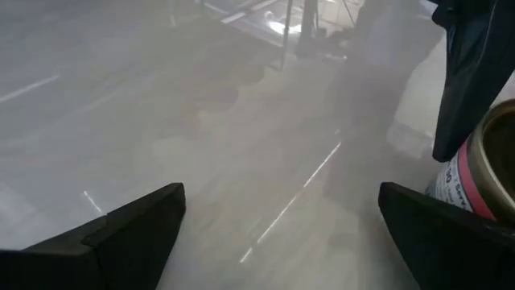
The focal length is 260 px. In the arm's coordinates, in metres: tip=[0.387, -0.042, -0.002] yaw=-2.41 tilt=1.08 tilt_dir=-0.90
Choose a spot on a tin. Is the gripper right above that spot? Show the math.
Tin: at (491, 168)
Where the gripper would land: (280, 202)
Offset right in the image ≈ 0.054 m
Offset up in the image ≈ -0.013 m, ignoring height (the point only appears above the landing spot because of the viewpoint)
Image right, in the arm's axes = (cos(yaw), sin(yaw)) = (cos(-2.41), sin(-2.41)) = (-0.744, -0.668)
Image up, in the arm's axes = (-sin(yaw), cos(yaw)) = (0.668, -0.744)
Move = offset right × image right + offset up × image up = 0.054 × (-0.744, -0.668) + (-0.013) × (0.668, -0.744) = (-0.049, -0.026) m
Target = tip + move = (0.387, -0.042) + (-0.049, -0.026) = (0.338, -0.068) m
Distance to move = √((-0.049)² + (-0.026)²) = 0.055 m
Lined up (within 0.02 m)? 0.055 ≥ 0.02, so no
